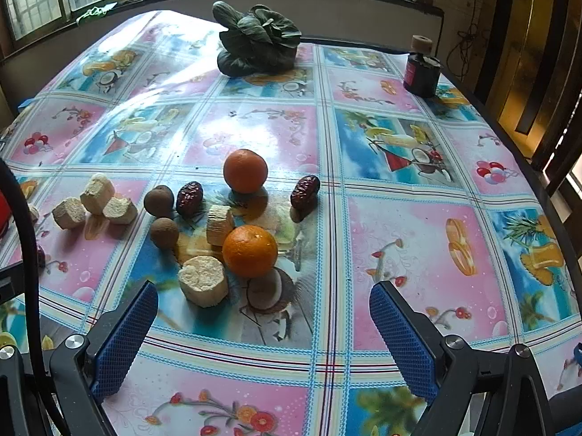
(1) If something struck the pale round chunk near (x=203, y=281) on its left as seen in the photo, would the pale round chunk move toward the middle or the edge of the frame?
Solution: the middle
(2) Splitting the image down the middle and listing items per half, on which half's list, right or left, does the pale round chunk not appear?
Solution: right
